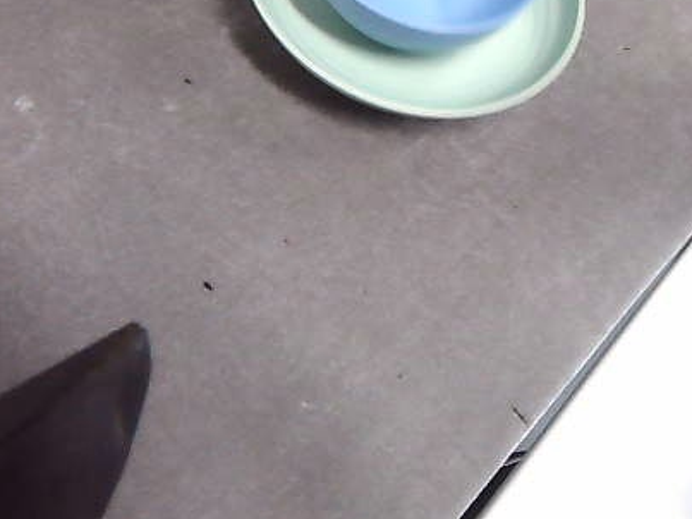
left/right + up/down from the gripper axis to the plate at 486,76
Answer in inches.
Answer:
right 1.1 in and down 2.0 in
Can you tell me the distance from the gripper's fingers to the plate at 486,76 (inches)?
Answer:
approx 14.1 in
